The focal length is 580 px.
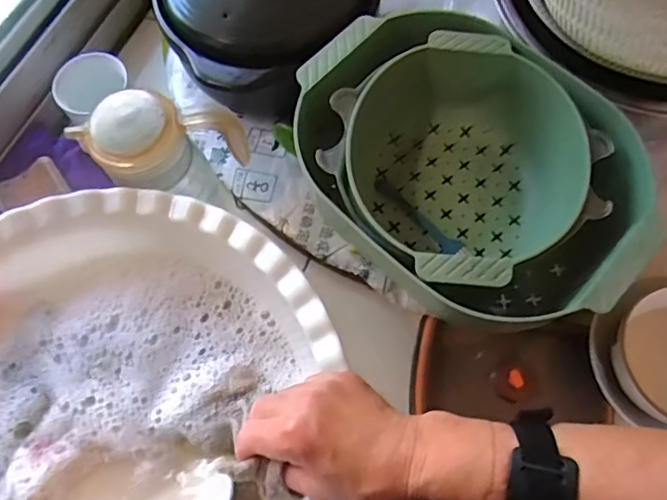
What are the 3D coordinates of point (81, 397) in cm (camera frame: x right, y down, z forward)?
(-20.6, 12.0, 48.1)

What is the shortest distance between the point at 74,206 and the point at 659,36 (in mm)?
533

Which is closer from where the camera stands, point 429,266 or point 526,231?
point 429,266

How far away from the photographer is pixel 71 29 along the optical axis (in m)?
0.64

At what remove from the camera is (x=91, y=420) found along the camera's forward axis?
476mm

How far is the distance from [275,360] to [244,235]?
11.0 centimetres

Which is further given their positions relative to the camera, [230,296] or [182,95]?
[182,95]

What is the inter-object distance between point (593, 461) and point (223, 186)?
0.43 m

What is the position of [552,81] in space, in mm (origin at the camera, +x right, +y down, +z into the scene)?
(180, -138, 472)

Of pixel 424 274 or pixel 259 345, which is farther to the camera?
pixel 259 345

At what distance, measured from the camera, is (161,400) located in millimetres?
479

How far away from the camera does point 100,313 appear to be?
49.8cm

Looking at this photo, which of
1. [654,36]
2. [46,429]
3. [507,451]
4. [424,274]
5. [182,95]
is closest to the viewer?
[507,451]

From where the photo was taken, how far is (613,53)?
54.1 cm

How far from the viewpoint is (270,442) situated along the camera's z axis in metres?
0.36

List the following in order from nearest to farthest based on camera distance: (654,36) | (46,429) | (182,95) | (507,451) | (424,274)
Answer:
(507,451) → (424,274) → (46,429) → (654,36) → (182,95)

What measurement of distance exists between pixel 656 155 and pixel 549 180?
20.1 cm

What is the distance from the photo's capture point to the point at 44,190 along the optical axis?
0.59 meters

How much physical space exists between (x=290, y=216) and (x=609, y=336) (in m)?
0.31

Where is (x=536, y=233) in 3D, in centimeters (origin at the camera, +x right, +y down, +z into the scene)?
(17.7, -1.4, 50.2)

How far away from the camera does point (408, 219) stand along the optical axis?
53.2cm

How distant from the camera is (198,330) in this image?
501 millimetres

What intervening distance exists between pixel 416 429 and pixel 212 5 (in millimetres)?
429
